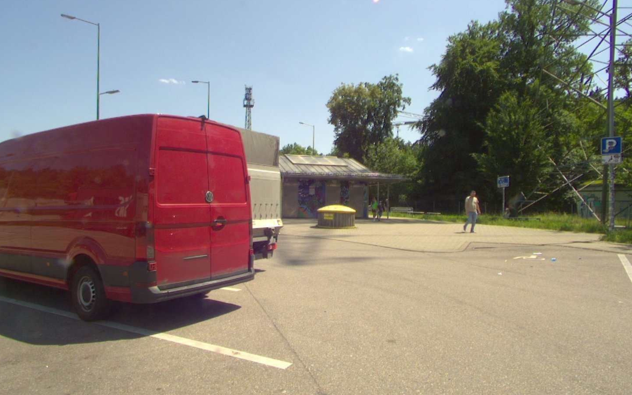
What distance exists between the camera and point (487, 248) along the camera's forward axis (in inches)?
569

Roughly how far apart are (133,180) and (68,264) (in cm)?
162

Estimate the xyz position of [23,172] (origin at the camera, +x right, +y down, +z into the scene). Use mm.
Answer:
(-4553, -380, 6344)

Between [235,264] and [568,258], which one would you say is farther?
[568,258]

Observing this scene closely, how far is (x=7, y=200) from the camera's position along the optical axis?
6.54 m

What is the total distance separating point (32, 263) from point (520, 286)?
7.94 m

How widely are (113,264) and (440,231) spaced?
57.3 feet

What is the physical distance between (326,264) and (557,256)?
22.0 feet

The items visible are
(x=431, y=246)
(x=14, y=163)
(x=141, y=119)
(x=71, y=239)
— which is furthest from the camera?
(x=431, y=246)

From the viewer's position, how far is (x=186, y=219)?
511 centimetres

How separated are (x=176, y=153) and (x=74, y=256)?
1908 millimetres

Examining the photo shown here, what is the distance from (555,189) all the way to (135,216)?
2105 inches

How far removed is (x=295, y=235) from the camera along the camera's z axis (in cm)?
1825

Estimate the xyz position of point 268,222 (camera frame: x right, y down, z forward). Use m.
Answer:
(-1.02, 0.51, 9.12)

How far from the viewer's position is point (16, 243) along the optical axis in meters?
6.24

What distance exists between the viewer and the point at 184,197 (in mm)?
5105

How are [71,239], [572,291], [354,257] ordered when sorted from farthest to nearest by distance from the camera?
[354,257]
[572,291]
[71,239]

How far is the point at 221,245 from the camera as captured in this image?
559 centimetres

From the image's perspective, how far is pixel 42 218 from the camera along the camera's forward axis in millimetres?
5818

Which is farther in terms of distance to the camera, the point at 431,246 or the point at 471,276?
the point at 431,246

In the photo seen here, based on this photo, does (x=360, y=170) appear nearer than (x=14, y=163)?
No

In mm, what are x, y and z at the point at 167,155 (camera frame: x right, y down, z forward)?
(-1754, -476, 4933)

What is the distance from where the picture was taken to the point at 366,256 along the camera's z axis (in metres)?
11.9
